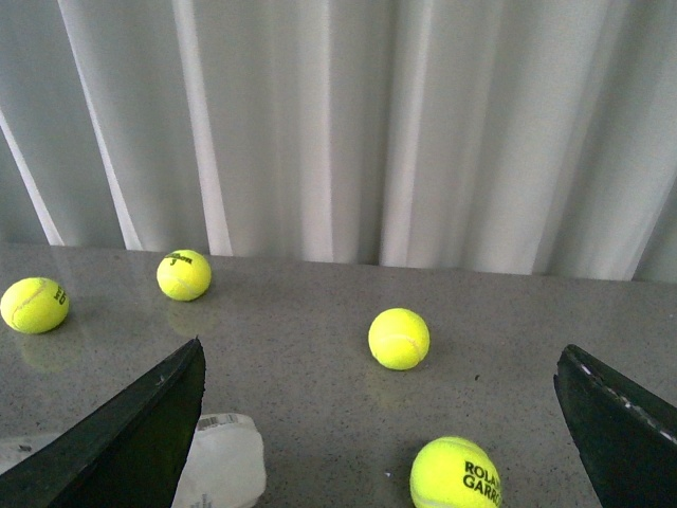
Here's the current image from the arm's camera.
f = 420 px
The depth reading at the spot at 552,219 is 25.0in.
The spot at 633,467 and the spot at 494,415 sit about 15.1in from each other.
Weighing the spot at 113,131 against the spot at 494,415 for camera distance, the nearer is the spot at 494,415.
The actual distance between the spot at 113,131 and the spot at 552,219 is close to 25.8in.
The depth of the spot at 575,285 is 25.1in.
